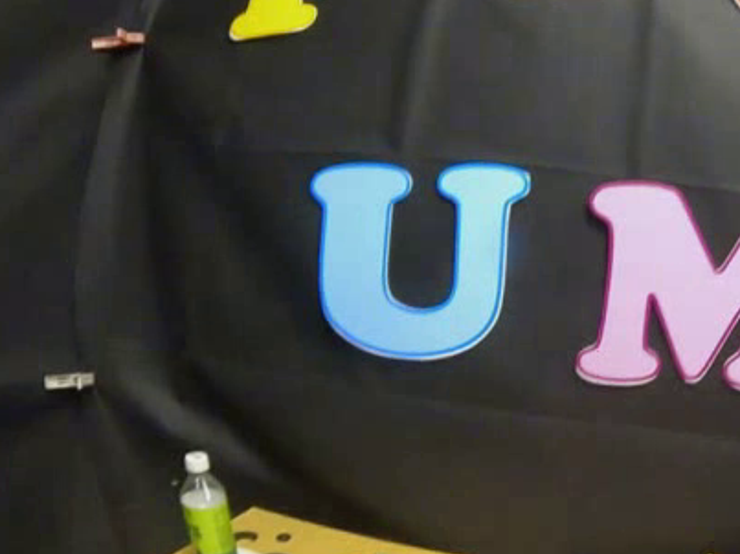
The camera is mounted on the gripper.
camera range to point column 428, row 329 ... 87 cm.
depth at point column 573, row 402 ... 78 cm.
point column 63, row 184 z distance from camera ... 108 cm.
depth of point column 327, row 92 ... 94 cm.
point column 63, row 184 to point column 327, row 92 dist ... 57 cm.
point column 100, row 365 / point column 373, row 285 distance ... 64 cm.
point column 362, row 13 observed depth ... 92 cm.
